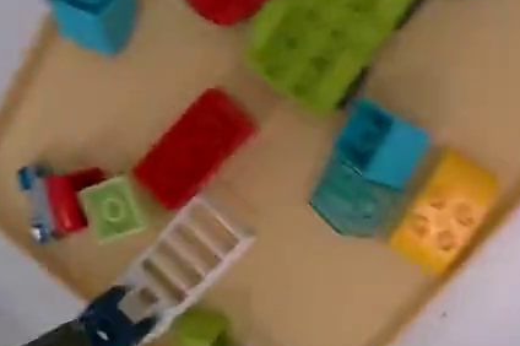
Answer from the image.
> If the image is covered over from the top downward, is the orange-yellow brick located at (444, 212) hidden before the teal brick located at (372, 160)?
no
> Which side of the red brick located at (193, 147), left or right as the camera sees it, would you poke so that it slides farther from the teal brick located at (372, 160)?
right
> Splitting the image down the middle, would the left piece hold more or less of the teal brick located at (372, 160) than the right piece?
less
> To shift the view from the orange-yellow brick located at (444, 212) toward the red brick located at (193, 147), should the camera pan right or left?
left
